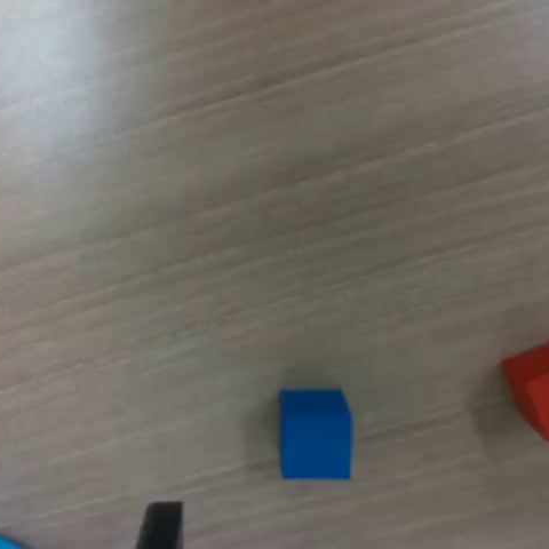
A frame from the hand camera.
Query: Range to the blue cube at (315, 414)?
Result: 254 mm from the camera.
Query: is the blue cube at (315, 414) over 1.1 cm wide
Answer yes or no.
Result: yes
